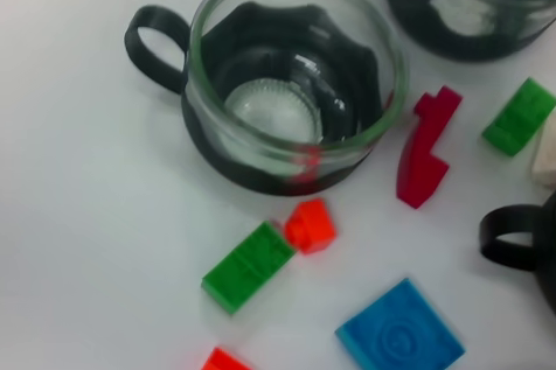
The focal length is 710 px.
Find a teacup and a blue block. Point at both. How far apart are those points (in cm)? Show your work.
Teacup: pixel (293, 93), depth ≈ 28.3 cm
Blue block: pixel (398, 341), depth ≈ 24.6 cm
Gap in the image plane ≈ 9.7 cm
Depth gap = 28.3 − 24.6 = 3.7 cm
Straight-line distance = √(gap in the image plane² + depth gap²) = √(9.7² + 3.7²) = 10.4 cm
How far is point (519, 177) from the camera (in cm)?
28.9
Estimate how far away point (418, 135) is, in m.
0.278
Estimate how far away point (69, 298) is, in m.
0.241
